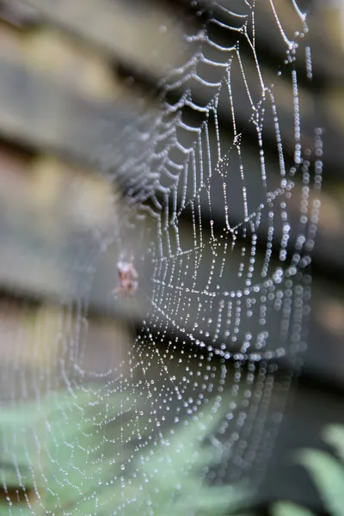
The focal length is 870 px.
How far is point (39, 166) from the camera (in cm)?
28.6
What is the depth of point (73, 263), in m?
0.290
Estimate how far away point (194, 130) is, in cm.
28.6
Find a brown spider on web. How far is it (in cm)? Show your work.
Location: (126, 279)
Edges: (125, 297), (127, 261)
Size in pixels = √((127 - 125)² + (297 - 261)²) = 36 px
True size ≈ 1.2 cm
Depth = focal length · true size / size in pixels = 870 · 1.2 / 36 = 29.0 cm
